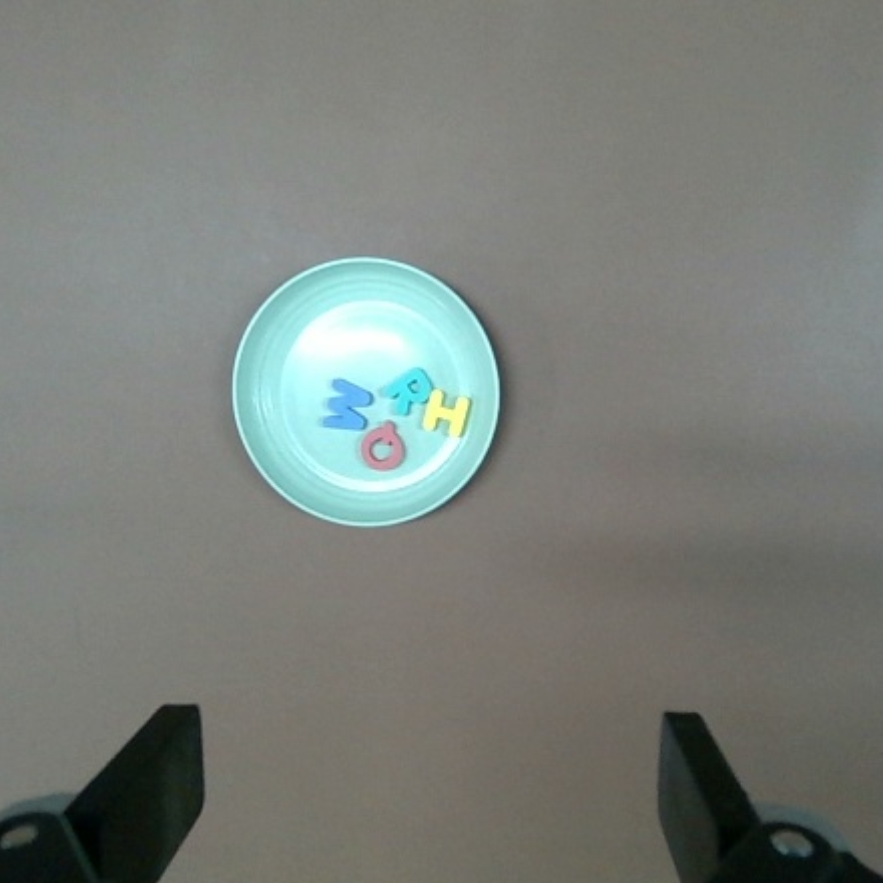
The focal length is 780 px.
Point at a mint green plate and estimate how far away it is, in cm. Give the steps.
Location: (362, 346)
Opposite edges: (233, 392), (498, 392)
Span in pixels = 498 - 233 = 265 px
True span ≈ 19.9 cm
Distance from the camera = focal length * true span / span in pixels = 780 * 19.9 / 265 = 58.6 cm
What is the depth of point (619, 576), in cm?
61.8
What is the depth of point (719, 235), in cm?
58.3
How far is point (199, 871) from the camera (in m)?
0.662
